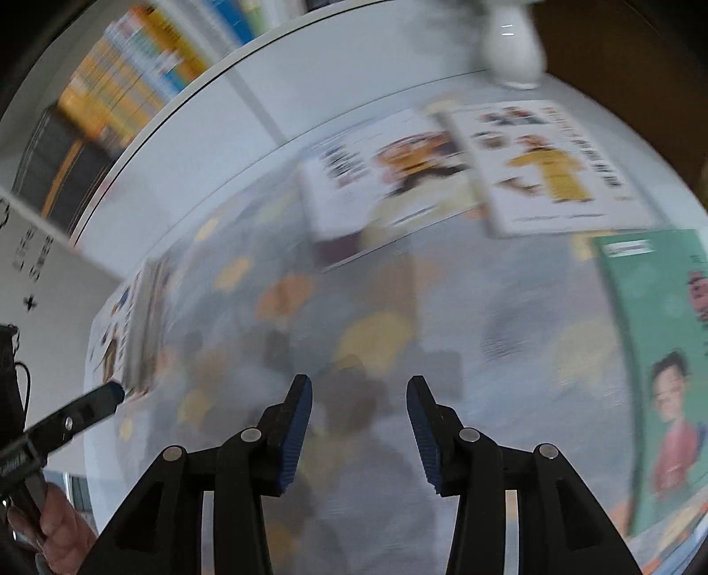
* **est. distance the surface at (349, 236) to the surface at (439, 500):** 212 millimetres
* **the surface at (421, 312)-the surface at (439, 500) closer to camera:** the surface at (439, 500)
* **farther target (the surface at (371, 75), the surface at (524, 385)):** the surface at (371, 75)
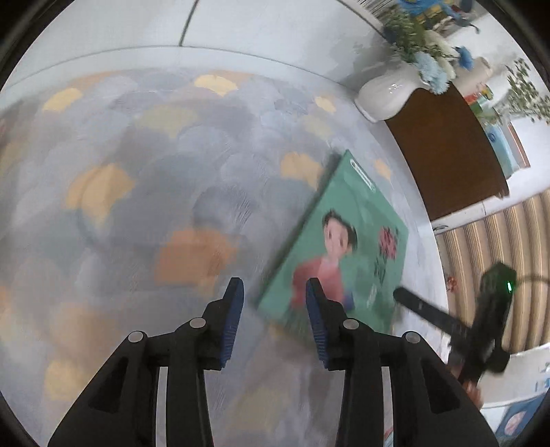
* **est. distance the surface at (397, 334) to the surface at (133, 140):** 365 millimetres
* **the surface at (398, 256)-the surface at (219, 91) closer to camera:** the surface at (219, 91)
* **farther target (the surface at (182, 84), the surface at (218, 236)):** the surface at (182, 84)
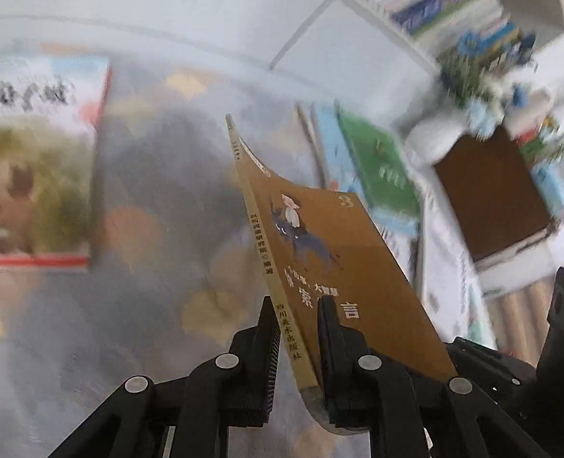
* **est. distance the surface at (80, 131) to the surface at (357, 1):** 401 millimetres
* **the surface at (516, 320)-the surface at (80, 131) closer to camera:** the surface at (80, 131)
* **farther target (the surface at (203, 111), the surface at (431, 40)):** the surface at (431, 40)
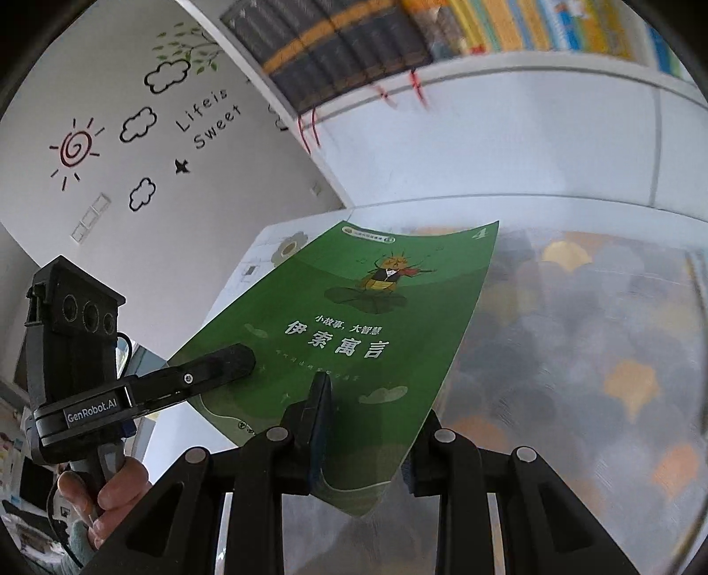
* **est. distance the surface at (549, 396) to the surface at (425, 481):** 192 millimetres
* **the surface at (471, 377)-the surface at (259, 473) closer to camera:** the surface at (259, 473)
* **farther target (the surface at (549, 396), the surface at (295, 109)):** the surface at (295, 109)
